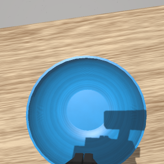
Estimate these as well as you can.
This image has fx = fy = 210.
Q: Quick one: how much further out is the surface at x=117, y=7 than the bowl near x=86, y=112? Answer in cm. A rough figure will do.
A: 79
Q: What is the depth value of the surface at x=139, y=94? Answer in cm. A rough figure will do.
A: 30
Q: How far from the camera would you say the surface at x=148, y=74 is? Answer in cm. A rough figure will do.
A: 35
Q: Let me know the depth of the surface at x=107, y=159. Answer in cm. A rough figure will do.
A: 32
Q: What is the depth value of the surface at x=100, y=132? Answer in cm. A rough figure will do.
A: 35
Q: From the camera, how far is the surface at x=159, y=41? Answer in cm. A rough figure will do.
A: 35
